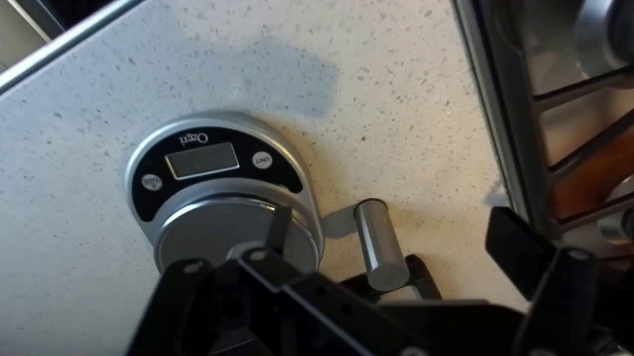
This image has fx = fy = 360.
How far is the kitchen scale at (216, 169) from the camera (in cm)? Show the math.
Real size ≈ 15.1 cm
Edges: (126, 192), (312, 191)
Size in pixels = √((312 − 126)² + (192 − 191)²) = 186 px
Depth = focal length × real size / size in pixels = 360 × 15.1 / 186 = 29.2 cm
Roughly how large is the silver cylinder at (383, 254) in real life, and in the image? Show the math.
Real size ≈ 8.5 cm
Edges: (371, 199), (391, 289)
Size in pixels = √((391 − 371)² + (289 − 199)²) = 92 px
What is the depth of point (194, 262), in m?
0.108
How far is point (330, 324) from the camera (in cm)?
8.1
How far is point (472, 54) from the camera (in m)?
0.262
